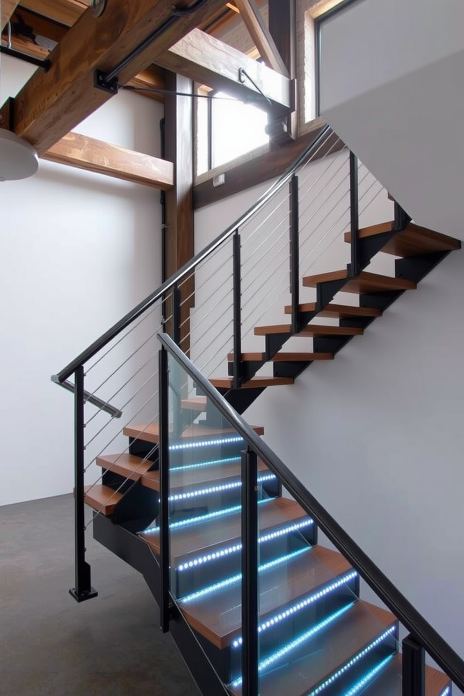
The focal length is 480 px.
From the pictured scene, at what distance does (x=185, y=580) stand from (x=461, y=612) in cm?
180

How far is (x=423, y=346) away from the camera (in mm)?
3131

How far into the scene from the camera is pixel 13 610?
278cm

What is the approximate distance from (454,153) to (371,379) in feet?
6.56

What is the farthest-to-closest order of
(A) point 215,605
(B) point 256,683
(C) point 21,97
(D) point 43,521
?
(D) point 43,521 > (C) point 21,97 > (A) point 215,605 > (B) point 256,683

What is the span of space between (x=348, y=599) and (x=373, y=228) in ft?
6.01

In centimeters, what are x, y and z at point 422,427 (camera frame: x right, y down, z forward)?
(123, 52, 310)

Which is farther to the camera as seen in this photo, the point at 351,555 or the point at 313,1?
the point at 313,1

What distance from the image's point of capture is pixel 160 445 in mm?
2258

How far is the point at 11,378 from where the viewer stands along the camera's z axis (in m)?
4.75

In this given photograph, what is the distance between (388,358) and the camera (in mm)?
3322

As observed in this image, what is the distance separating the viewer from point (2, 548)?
3660 mm

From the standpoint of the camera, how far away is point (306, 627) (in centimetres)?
175

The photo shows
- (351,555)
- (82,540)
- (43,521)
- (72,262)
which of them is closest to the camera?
(351,555)

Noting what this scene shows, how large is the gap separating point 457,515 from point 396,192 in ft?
6.56

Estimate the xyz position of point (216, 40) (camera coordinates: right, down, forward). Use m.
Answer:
(-0.11, -2.18, 3.41)

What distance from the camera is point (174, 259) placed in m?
5.64

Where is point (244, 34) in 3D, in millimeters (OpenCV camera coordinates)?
(137, -3347, 5133)

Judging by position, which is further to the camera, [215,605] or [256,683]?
[215,605]

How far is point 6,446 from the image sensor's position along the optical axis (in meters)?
4.68

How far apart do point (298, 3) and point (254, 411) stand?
3.77 m

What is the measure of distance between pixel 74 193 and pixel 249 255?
2.12m

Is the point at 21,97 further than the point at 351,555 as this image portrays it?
Yes
